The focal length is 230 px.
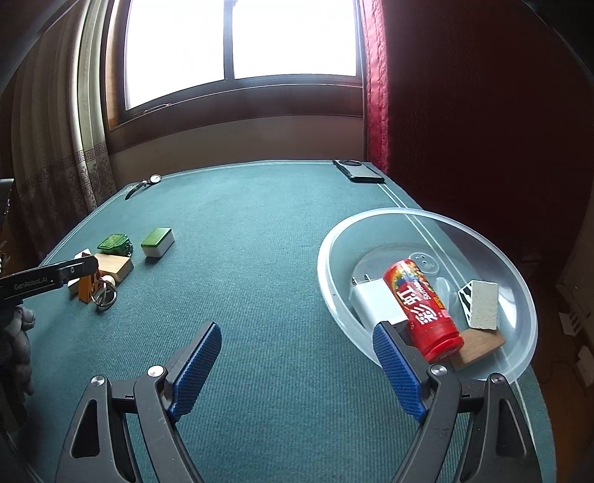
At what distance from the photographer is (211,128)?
648 millimetres

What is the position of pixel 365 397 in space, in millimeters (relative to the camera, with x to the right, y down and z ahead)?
(45, 89, 128)

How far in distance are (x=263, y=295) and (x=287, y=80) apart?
807 millimetres

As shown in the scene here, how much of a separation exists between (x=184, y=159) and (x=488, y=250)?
0.89 m

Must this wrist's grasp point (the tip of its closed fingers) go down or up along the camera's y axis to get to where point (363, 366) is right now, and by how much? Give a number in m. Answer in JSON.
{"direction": "down", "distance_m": 0.038}

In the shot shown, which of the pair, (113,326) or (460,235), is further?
(460,235)

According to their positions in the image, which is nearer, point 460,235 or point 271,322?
point 271,322

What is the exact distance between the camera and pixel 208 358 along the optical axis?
0.314 feet

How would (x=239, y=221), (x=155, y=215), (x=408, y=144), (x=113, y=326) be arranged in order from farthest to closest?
(x=408, y=144), (x=155, y=215), (x=239, y=221), (x=113, y=326)

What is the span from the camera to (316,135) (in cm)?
67.3

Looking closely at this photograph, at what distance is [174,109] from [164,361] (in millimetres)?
840

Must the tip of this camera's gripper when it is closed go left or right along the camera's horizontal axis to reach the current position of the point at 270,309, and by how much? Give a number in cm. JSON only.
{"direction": "left", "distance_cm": 2.4}

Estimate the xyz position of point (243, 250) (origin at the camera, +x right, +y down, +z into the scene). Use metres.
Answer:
(-0.062, -0.013, 0.255)

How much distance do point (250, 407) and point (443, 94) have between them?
0.68 metres

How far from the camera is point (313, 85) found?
1.895 feet

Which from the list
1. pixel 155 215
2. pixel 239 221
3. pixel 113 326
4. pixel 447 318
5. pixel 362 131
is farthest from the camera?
pixel 362 131

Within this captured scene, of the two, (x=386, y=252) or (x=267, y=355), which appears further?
(x=386, y=252)

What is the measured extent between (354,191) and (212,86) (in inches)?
28.06

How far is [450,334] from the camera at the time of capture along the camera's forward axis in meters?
0.13

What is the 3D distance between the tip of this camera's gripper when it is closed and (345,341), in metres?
0.06

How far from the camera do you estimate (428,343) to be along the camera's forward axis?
0.433 ft

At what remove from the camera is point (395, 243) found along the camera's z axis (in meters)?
0.26

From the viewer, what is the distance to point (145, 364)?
0.462ft

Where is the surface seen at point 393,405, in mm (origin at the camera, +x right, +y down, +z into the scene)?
(63, 95, 122)

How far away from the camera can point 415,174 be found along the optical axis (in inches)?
19.62

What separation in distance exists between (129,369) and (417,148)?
0.65 meters

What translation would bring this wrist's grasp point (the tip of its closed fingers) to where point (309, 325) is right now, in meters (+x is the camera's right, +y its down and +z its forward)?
(0.008, 0.014, 0.047)
